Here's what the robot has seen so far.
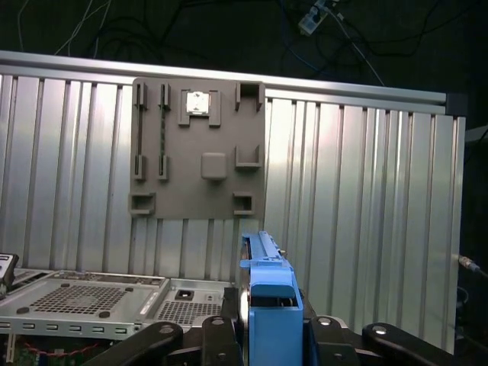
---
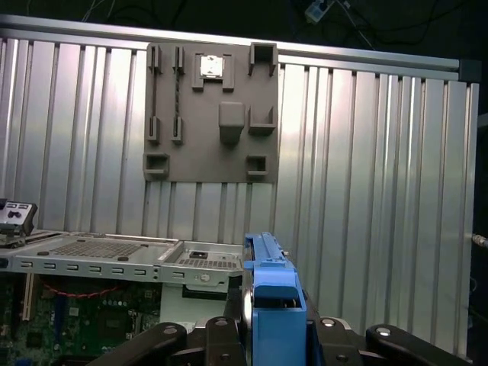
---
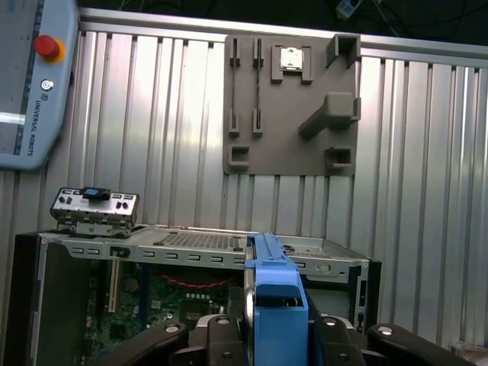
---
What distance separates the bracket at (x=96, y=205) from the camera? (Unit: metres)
0.330
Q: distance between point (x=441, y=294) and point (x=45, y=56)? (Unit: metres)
0.682
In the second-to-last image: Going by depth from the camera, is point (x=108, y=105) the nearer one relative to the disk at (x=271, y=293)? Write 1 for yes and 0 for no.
0
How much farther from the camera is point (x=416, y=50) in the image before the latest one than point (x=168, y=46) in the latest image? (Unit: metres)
0.823
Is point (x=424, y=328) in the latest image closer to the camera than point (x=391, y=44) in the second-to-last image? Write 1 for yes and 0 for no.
1
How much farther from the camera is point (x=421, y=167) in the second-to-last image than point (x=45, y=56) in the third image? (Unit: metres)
0.070
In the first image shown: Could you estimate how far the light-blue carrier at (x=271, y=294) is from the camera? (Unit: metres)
0.113
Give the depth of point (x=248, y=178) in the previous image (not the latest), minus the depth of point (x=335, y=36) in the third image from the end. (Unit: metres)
-0.815
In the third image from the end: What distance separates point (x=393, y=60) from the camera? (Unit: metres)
1.291
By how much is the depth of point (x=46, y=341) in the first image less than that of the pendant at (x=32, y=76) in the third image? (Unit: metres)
0.129
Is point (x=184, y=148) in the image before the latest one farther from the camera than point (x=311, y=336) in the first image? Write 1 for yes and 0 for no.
1
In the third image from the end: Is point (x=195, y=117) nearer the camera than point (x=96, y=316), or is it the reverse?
point (x=96, y=316)
